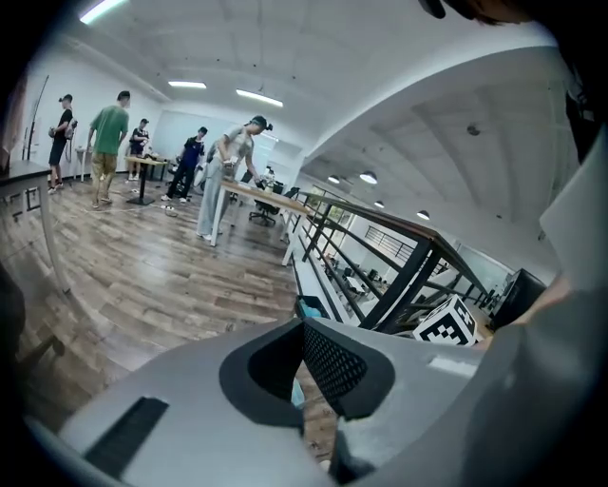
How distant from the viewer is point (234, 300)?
3.387ft

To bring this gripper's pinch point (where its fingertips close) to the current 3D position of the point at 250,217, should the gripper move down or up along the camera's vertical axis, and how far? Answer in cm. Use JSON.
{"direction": "up", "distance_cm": 67.8}

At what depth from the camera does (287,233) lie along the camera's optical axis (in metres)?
3.045

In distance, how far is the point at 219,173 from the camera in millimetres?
1418

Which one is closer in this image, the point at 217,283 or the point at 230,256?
the point at 217,283

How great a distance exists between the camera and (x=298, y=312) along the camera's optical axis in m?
0.893

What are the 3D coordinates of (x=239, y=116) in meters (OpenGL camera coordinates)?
(-2.030, 4.073, -3.423)

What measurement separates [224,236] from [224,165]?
969mm

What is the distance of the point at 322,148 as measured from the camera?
2.979 metres

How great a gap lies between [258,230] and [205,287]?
177.5 centimetres

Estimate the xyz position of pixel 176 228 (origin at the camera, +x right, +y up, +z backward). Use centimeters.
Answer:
(-166.6, 21.1, -150.6)

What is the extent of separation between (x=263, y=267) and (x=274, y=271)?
0.129 meters

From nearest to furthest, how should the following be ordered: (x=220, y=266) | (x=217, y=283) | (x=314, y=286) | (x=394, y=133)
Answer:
(x=217, y=283) < (x=220, y=266) < (x=314, y=286) < (x=394, y=133)

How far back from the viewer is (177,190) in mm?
2576

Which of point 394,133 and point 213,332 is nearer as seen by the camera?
point 213,332

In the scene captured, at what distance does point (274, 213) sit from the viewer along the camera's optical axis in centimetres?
320.1

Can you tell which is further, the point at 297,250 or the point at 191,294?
the point at 297,250

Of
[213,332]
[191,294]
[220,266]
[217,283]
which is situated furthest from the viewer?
[220,266]

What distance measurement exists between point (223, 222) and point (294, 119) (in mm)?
3946

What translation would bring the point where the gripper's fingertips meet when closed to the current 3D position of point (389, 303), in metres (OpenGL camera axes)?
(0.420, -0.244, -0.523)

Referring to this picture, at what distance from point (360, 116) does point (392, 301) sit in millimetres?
2109

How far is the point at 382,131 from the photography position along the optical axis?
3.025m

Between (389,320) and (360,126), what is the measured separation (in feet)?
7.689

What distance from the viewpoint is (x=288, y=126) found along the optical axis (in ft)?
12.410

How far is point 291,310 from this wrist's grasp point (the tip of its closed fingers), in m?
1.206

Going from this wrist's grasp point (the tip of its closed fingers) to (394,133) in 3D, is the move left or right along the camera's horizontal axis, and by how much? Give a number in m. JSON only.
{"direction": "right", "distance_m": 2.386}

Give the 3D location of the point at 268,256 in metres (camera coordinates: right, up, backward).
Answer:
(-0.482, -0.156, -1.908)
